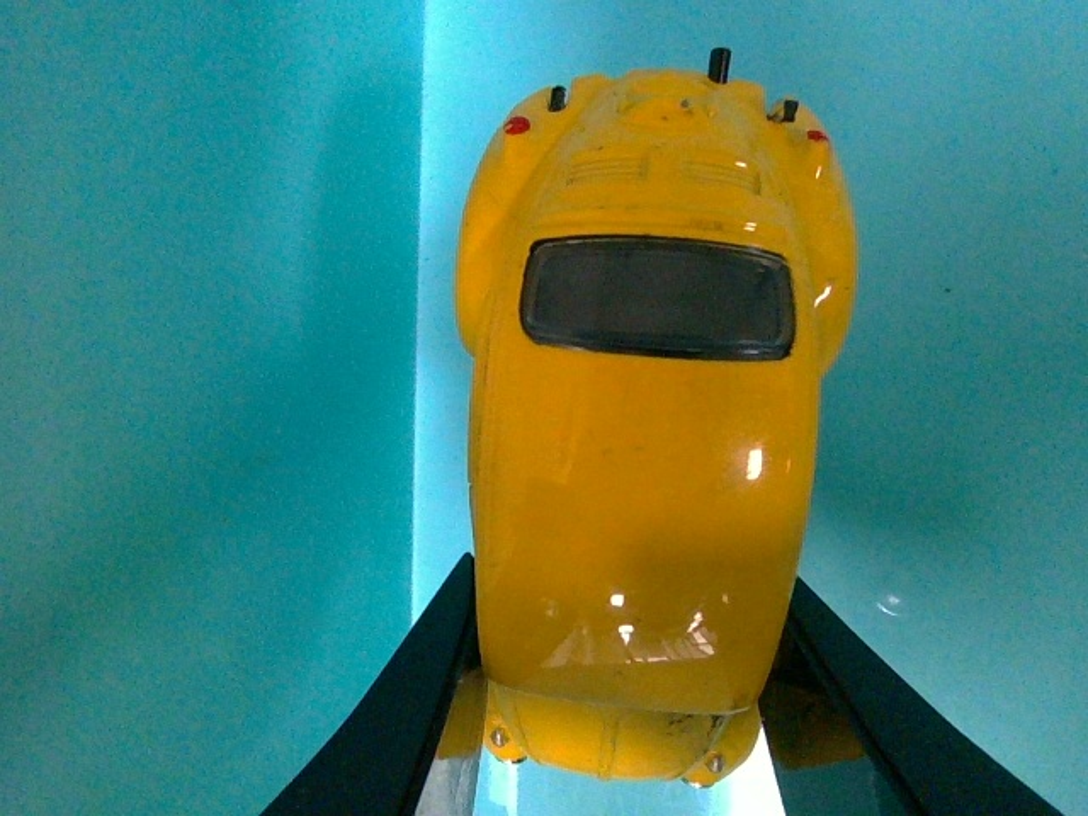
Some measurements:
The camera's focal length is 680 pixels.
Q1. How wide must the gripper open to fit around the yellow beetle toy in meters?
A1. Somewhere near 0.036m.

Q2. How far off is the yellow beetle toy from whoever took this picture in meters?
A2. It's roughly 0.068m from the lens.

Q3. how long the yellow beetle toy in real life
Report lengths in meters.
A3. 0.088m end to end.

